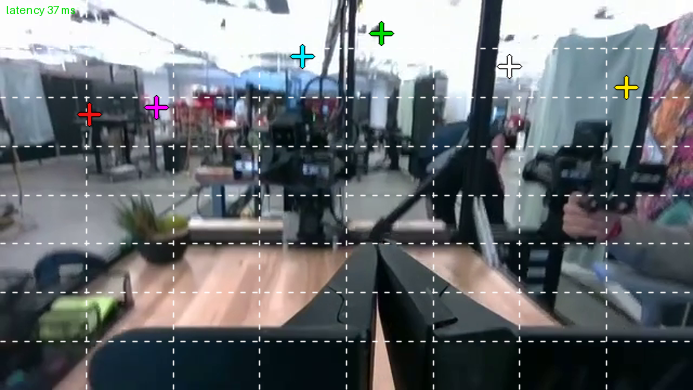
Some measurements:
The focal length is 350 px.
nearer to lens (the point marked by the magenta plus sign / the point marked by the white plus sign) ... point marked by the white plus sign
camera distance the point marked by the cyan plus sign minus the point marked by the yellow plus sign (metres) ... 2.35
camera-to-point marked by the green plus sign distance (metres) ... 4.33
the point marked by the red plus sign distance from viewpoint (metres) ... 4.92
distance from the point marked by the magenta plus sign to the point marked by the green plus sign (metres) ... 3.26
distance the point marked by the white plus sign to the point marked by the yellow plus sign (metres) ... 1.95
